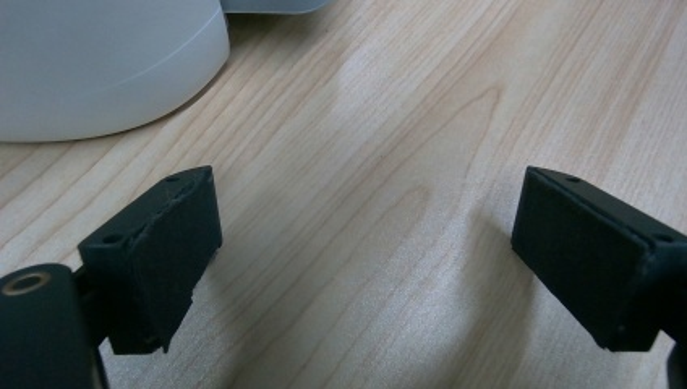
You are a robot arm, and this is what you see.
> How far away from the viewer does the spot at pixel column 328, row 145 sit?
Around 11 centimeters.
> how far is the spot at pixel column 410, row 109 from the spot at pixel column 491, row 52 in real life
Around 4 centimeters.
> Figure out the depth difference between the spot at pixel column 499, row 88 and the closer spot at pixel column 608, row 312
Around 6 centimeters.
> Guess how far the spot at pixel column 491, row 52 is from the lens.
Around 13 centimeters.
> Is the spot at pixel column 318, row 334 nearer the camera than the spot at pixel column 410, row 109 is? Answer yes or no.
Yes.
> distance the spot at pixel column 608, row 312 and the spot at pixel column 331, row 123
Around 9 centimeters.
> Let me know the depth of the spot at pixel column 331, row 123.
Around 12 centimeters.
